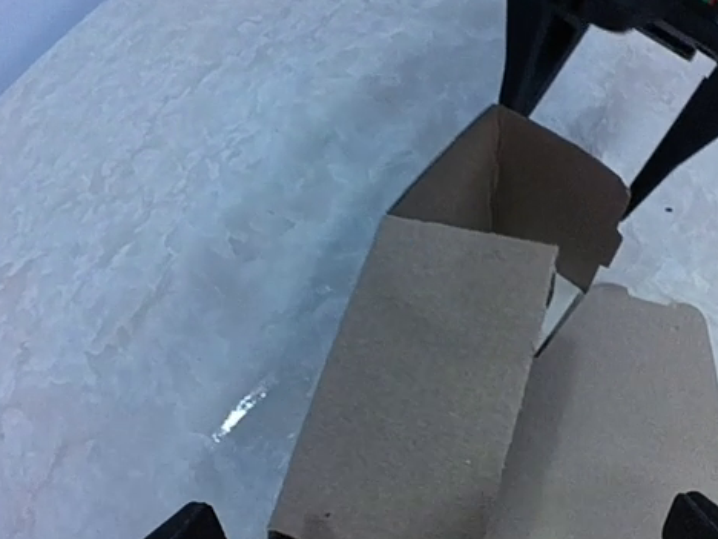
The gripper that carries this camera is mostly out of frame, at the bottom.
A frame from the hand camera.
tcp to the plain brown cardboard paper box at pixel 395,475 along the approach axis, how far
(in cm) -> 3.5 cm
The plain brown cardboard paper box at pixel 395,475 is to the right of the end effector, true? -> no
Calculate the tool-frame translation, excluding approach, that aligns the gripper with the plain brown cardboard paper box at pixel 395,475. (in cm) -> left: 1.2 cm; down: 2.2 cm
